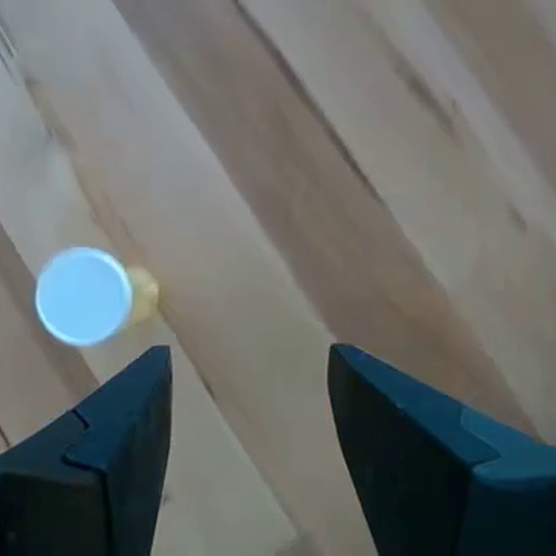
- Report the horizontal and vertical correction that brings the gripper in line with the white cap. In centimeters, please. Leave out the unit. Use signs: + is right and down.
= -4.6, -0.1
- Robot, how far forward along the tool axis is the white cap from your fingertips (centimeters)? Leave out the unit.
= 3.5
